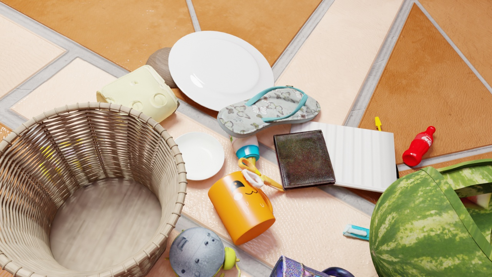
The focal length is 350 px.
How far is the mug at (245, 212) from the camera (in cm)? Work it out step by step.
Edge pixels: (225, 175), (258, 235)
Real size ≈ 11.7 cm
Size in pixels = √((258 − 225)² + (235 − 175)²) = 68 px
Distance = focal length × real size / size in pixels = 350 × 11.7 / 68 = 60.2 cm
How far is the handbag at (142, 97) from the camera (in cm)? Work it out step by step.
Edge pixels: (98, 101), (150, 65)
Real size ≈ 12.2 cm
Size in pixels = √((150 − 98)² + (101 − 65)²) = 63 px
Distance = focal length × real size / size in pixels = 350 × 12.2 / 63 = 67.8 cm
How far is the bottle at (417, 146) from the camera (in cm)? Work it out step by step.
Edge pixels: (434, 126), (406, 165)
Real size ≈ 10.1 cm
Size in pixels = √((434 − 406)² + (165 − 126)²) = 48 px
Distance = focal length × real size / size in pixels = 350 × 10.1 / 48 = 73.6 cm
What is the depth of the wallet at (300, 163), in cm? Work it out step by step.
Edge pixels: (277, 163), (329, 157)
Real size ≈ 10.0 cm
Size in pixels = √((329 − 277)² + (163 − 157)²) = 52 px
Distance = focal length × real size / size in pixels = 350 × 10.0 / 52 = 67.3 cm
